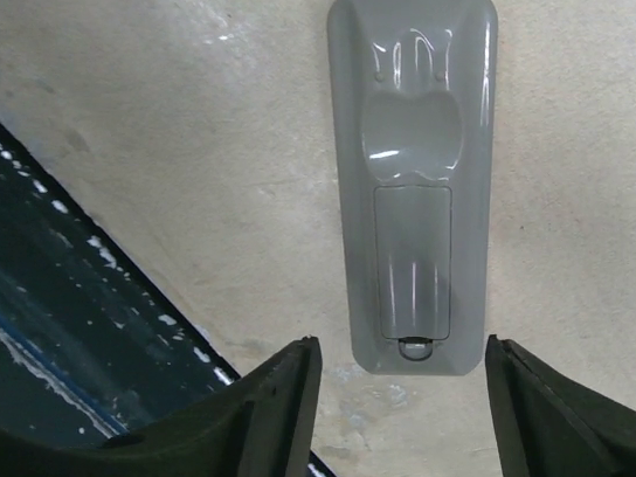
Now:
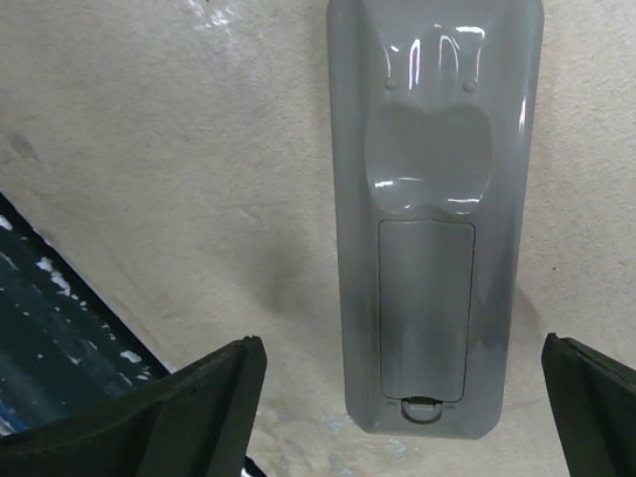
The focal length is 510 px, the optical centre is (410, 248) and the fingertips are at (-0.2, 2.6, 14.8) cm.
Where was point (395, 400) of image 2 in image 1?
[393, 340]
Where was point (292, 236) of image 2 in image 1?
[303, 209]
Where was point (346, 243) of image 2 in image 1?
[348, 211]
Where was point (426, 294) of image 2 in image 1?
[414, 247]
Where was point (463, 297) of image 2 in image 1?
[445, 249]
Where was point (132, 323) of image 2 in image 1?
[168, 290]
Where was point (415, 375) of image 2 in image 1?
[409, 317]
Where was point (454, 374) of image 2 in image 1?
[441, 314]
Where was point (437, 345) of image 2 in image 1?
[425, 289]
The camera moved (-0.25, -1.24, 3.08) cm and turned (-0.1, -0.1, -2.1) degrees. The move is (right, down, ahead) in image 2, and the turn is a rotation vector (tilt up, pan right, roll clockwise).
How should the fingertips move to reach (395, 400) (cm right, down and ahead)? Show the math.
Same point in image 1: (393, 340)
Lens distortion: small
Without the rotation = (393, 340) rotated by (0.1, 0.1, 2.1) degrees = (391, 338)
Shift in y = 338 − 400 = -62 px
Pixels from centre = 338 − 248 = 90 px
Depth = (focal length × move down − pixels from centre × move ahead) / shift = (510 × (-1.24) − 90 × 3.08) / (-62) = (-632.4 − 277.2) / (-62) = -909.6 / (-62) = 14.7 cm
Right of the camera = (x − centre x) × depth / focal length = (395 − 410) × 14.7 / 510 = -0.4 cm
Down from the camera = (y − centre y) × depth / focal length = (400 − 248) × 14.7 / 510 = 4.4 cm
From the fingertips = (right, down, depth) − fingertips = (-0.4, 4.4, 14.7) − (-0.2, 2.6, 14.8) = (-0.2, 1.8, -0.1) cm
If I closed now, would that point be between the fingertips? maybe
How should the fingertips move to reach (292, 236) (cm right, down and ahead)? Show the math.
Same point in image 1: (303, 209)
Lens distortion: small
Without the rotation = (303, 209) rotated by (0.1, 0.1, 2.1) degrees = (305, 204)
Shift in y = 204 − 236 = -32 px
Pixels from centre = 204 − 248 = -44 px
Depth = (focal length × move down − pixels from centre × move ahead) / shift = (510 × (-1.24) − (-44) × 3.08) / (-32) = (-632.4 − (-135.52)) / (-32) = -496.88 / (-32) = 15.5 cm
Right of the camera = (x − centre x) × depth / focal length = (292 − 410) × 15.5 / 510 = -3.6 cm
Down from the camera = (y − centre y) × depth / focal length = (236 − 248) × 15.5 / 510 = -0.4 cm
From the fingertips = (right, down, depth) − fingertips = (-3.6, -0.4, 15.5) − (-0.2, 2.6, 14.8) = (-3.4, -3.0, 0.7) cm
If I closed now, would that point be between the fingertips? no
